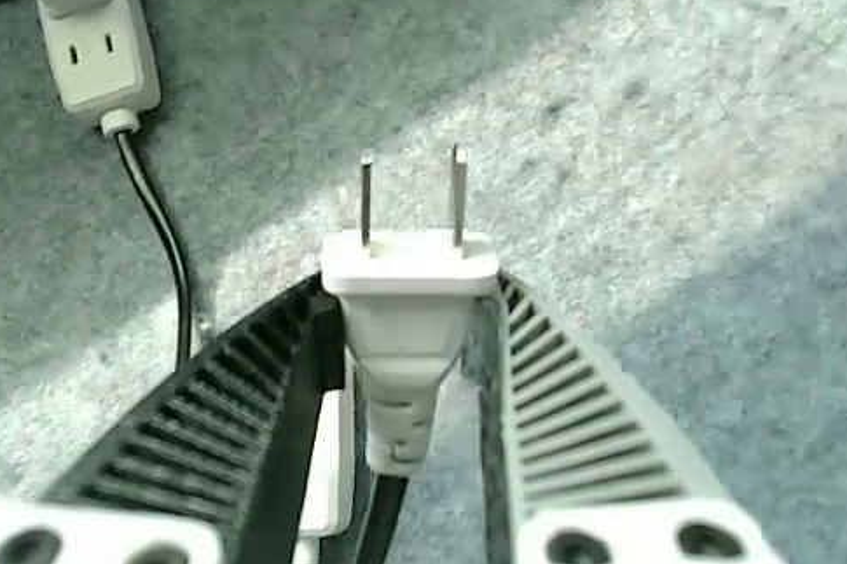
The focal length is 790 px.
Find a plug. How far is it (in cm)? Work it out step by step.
Position in the image: (407, 288)
Endpoints: (346, 326), (494, 288)
Size in pixels = sqrt((494 - 346)^2 + (326 - 288)^2) = 153 px
Actual size ≈ 2.4 cm
Distance from the camera = focal length * actual size / size in pixels = 790 * 2.4 / 153 = 12.4 cm
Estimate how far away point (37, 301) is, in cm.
24.8
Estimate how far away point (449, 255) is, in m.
0.12
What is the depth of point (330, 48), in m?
0.27
